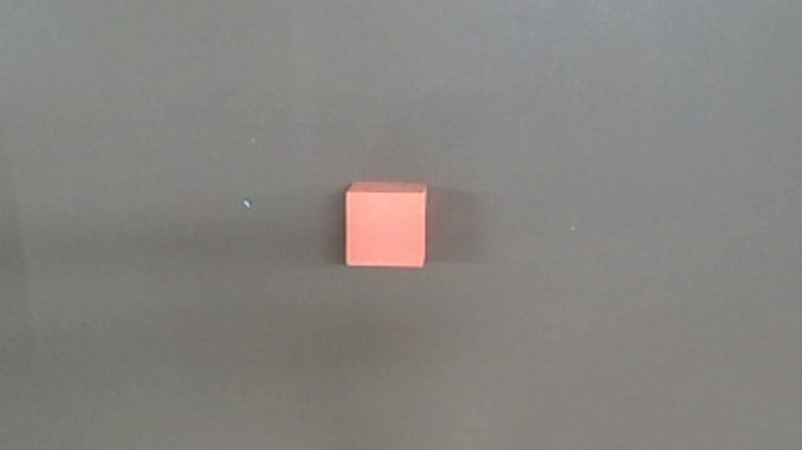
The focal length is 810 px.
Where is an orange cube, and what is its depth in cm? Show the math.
Location: (388, 212)
Endpoints: (386, 183), (386, 266)
Size in the image = 266 - 183 = 83 px
Real size ≈ 6.7 cm
Depth = focal length · real size / size in the image = 810 · 6.7 / 83 = 65.4 cm
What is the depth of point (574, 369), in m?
0.726
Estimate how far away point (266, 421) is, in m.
0.737
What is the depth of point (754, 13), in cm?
67.0
